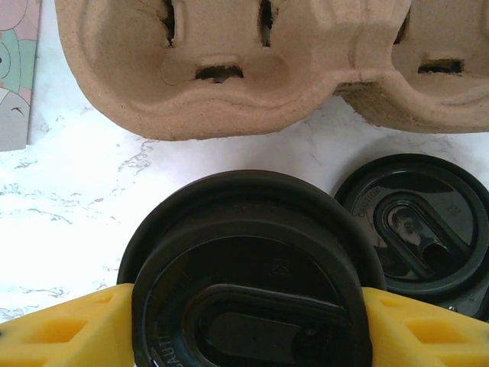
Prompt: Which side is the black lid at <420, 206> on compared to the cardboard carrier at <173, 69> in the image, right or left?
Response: right

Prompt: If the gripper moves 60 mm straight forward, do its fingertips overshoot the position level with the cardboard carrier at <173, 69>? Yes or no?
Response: no

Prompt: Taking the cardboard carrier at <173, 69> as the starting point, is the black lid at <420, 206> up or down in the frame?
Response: down

